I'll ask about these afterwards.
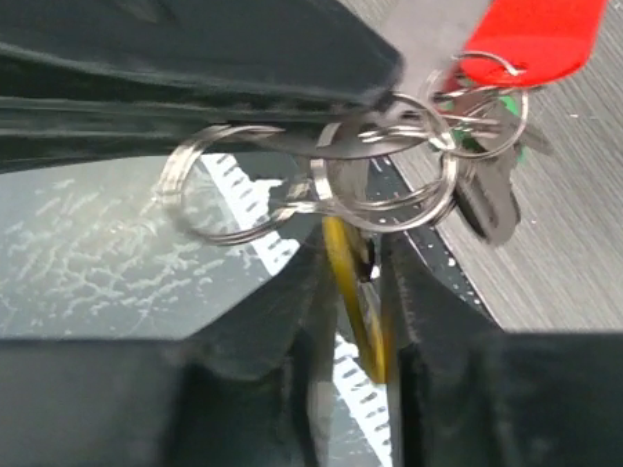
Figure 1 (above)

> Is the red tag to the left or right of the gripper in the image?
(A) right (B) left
(A) right
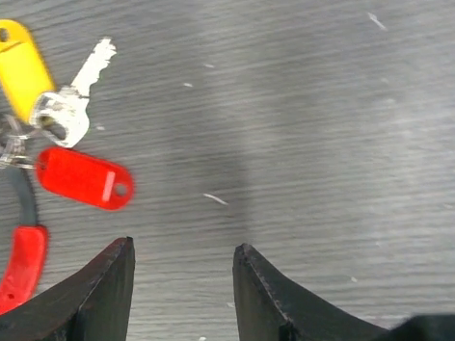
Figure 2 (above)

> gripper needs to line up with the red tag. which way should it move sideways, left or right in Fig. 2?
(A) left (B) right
(A) left
